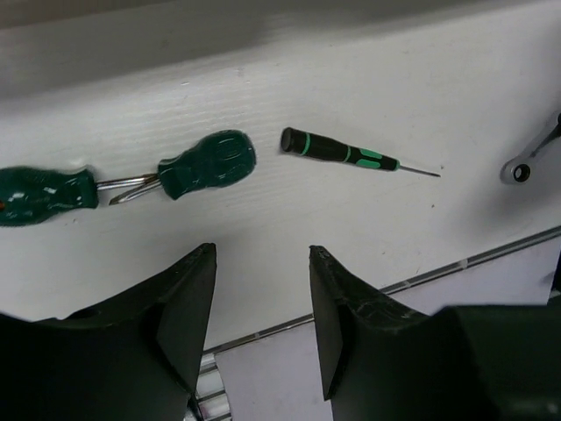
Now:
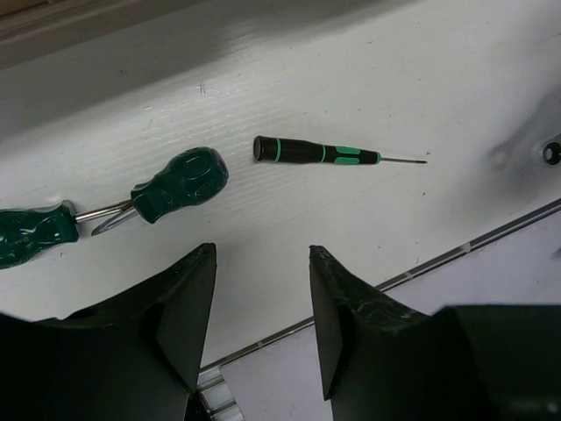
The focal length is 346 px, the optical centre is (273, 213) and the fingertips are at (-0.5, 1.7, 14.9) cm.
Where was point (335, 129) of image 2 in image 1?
[360, 131]
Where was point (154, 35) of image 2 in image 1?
[202, 12]
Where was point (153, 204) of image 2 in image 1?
[180, 180]
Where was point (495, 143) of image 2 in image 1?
[501, 166]
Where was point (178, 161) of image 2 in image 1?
[209, 141]
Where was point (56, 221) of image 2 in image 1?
[80, 184]
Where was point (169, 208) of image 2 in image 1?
[194, 186]
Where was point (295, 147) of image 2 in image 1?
[322, 144]
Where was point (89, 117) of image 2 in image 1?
[125, 85]
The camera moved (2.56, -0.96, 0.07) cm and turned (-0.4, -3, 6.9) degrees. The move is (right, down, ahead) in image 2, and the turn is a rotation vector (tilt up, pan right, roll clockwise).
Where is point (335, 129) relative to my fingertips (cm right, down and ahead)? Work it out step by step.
In image 1: (360, 131)
Lens distortion: small
Corrected for the turn = (360, 131) rotated by (0.4, 3, -6.9) degrees = (369, 116)
Shift in x = 369 - 335 = 34 px
Pixels from centre = 369 - 273 = 96 px
Depth = (focal length × move right - pixels from centre × move ahead) / shift = (346 × 2.56 - 96 × 0.07) / 34 = (885.76 - 6.72) / 34 = 879.04 / 34 = 25.9 cm
Right of the camera = (x - centre x) × depth / focal length = (335 - 273) × 25.9 / 346 = 4.6 cm
Down from the camera = (y - centre y) × depth / focal length = (129 - 213) × 25.9 / 346 = -6.3 cm
Offset = (right, down, depth) - fingertips = (4.6, -6.3, 25.9) - (-0.5, 1.7, 14.9) = (5.1, -8.0, 11.0) cm
Between the fingers? no
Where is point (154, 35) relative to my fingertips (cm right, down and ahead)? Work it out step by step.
In image 1: (202, 12)
Lens distortion: small
Corrected for the turn = (202, 12) rotated by (0.4, 3, -6.9) degrees = (197, 20)
Shift in x = 197 - 154 = 43 px
Pixels from centre = 197 - 273 = -76 px
Depth = (focal length × move right - pixels from centre × move ahead) / shift = (346 × 2.56 - (-76) × 0.07) / 43 = (885.76 - (-5.32)) / 43 = 891.08 / 43 = 20.7 cm
Right of the camera ≈ -7.2 cm
Down from the camera ≈ -10.8 cm
Offset = (right, down, depth) - fingertips = (-7.2, -10.8, 20.7) - (-0.5, 1.7, 14.9) = (-6.7, -12.5, 5.8) cm
Between the fingers? no
